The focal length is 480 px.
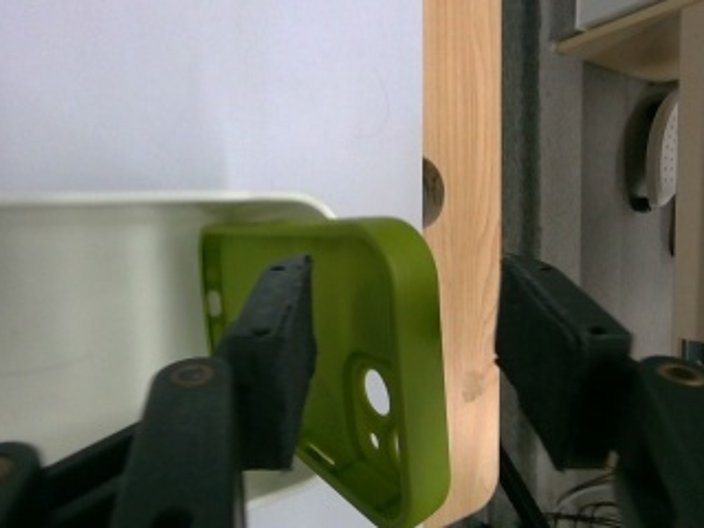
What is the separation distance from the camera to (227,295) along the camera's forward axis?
0.215 meters

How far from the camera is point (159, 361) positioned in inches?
8.67

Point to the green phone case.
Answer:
(361, 372)

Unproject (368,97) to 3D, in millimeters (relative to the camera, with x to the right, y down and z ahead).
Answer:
(10, -96, 275)

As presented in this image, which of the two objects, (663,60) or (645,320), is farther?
(645,320)

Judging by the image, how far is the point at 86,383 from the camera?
0.205 meters

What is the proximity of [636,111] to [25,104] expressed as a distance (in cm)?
190.2

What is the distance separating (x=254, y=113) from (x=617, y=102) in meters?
1.699

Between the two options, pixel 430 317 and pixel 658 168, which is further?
pixel 658 168

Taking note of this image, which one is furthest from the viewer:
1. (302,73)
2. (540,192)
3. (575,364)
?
(540,192)

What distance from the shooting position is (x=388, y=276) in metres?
0.096

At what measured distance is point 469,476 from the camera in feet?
1.173

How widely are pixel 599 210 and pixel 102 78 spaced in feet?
5.324

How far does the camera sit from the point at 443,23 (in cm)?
32.8

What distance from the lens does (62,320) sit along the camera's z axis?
199mm

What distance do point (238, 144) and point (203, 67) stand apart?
1.49 inches

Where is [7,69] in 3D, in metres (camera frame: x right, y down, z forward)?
(-0.132, -0.075, 0.186)

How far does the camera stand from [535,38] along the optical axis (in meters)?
1.341
